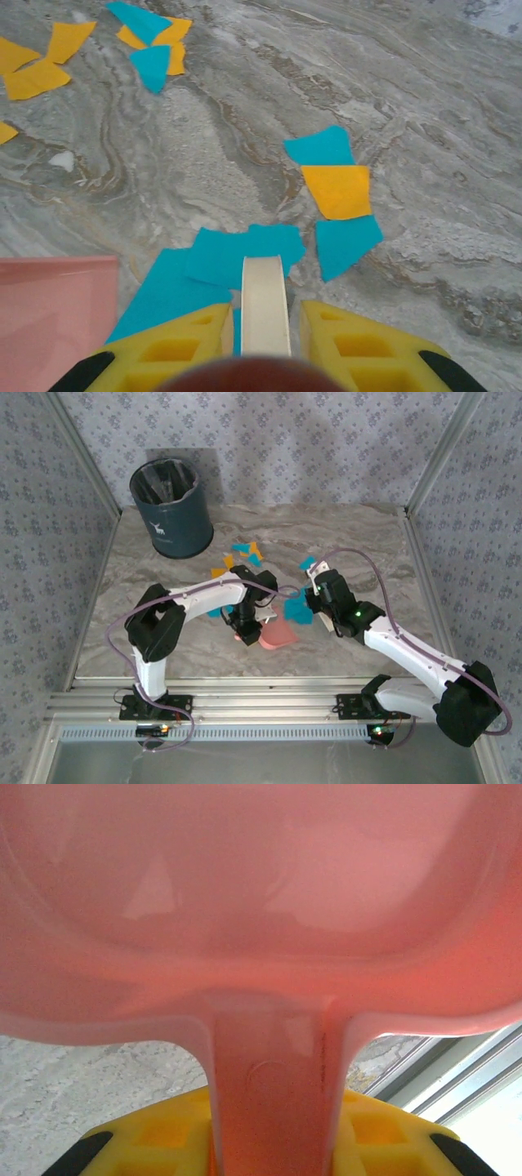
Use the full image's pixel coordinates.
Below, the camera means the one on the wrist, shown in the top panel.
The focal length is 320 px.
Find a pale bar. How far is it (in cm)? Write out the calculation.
Pixel: (264, 294)
Opposite edges: (241, 307), (286, 306)
Apparent size = √((286 − 241)² + (307 − 306)²) = 45 px
Physical size ≈ 1.2 cm
Distance = focal length × physical size ÷ apparent size = 320 × 1.2 ÷ 45 = 8.5 cm
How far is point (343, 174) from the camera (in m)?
0.303
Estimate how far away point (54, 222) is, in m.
0.248
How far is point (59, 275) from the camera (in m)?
0.232
